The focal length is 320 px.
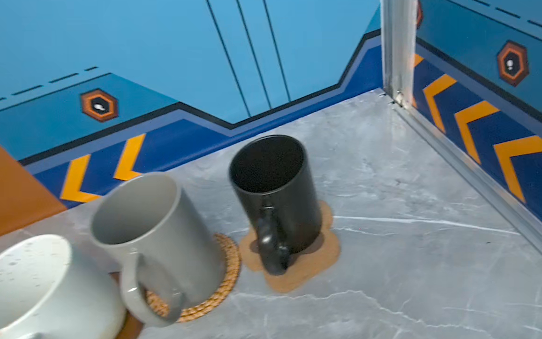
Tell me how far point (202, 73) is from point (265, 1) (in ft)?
0.431

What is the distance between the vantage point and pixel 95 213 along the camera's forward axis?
1.019 feet

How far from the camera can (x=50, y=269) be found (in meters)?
0.352

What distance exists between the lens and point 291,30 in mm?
498

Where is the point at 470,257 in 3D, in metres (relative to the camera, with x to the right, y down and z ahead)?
(0.206, 0.085, 0.289)

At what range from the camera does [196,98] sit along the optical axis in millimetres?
523

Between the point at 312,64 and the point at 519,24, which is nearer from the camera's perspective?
the point at 519,24

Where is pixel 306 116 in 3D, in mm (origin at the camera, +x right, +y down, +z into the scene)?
(64, -83, 546)

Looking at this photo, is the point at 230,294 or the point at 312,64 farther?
the point at 312,64

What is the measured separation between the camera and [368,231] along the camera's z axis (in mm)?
349

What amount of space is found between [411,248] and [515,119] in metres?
0.196

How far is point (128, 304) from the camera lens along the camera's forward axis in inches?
10.33

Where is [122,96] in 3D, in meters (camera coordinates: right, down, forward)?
(-0.201, -0.092, 0.498)

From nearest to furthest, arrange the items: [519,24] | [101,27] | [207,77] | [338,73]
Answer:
1. [519,24]
2. [101,27]
3. [207,77]
4. [338,73]

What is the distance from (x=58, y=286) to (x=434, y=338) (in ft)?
1.051

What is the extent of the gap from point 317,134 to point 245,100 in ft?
0.429

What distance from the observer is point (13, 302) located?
33.4 centimetres

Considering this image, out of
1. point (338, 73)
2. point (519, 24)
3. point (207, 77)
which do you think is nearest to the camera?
point (519, 24)

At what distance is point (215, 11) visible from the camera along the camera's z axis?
46.4cm

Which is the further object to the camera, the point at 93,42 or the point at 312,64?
the point at 312,64

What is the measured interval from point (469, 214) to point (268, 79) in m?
0.355

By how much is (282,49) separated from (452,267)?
382 mm

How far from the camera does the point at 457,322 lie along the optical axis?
25.3 centimetres
